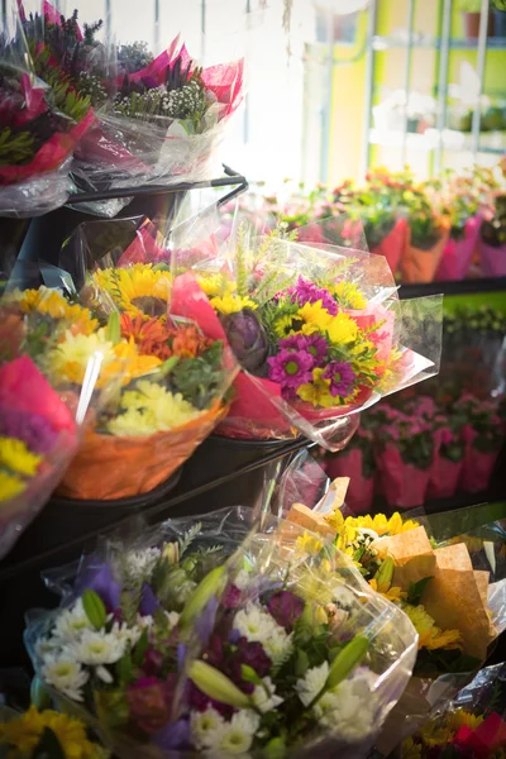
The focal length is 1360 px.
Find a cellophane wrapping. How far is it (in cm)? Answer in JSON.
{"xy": [227, 644], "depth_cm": 150.2}
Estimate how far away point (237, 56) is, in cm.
183.6
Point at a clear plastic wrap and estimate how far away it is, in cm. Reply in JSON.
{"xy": [162, 366], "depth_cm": 148.6}
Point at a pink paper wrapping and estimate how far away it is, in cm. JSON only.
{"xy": [459, 253], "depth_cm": 297.9}
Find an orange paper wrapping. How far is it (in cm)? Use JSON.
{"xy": [133, 459], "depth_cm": 145.4}
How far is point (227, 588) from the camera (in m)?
1.56
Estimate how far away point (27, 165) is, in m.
1.53
